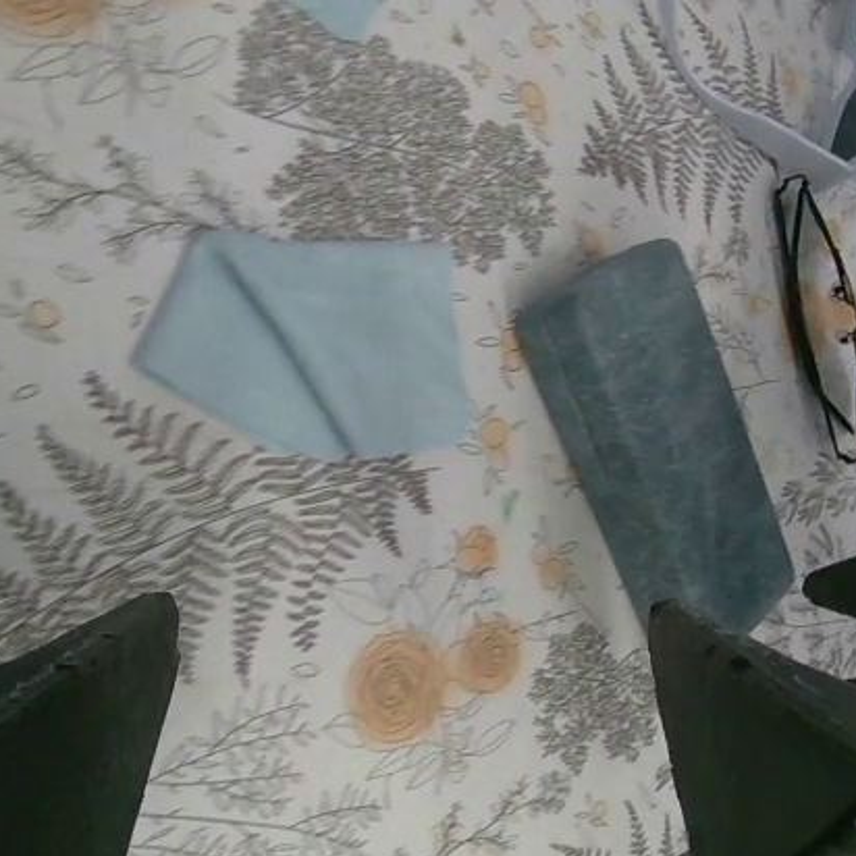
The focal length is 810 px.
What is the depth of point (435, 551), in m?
0.287
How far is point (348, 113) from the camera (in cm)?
26.6
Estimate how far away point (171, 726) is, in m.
0.235
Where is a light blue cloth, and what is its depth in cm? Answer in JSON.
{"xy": [321, 348], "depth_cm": 25.8}
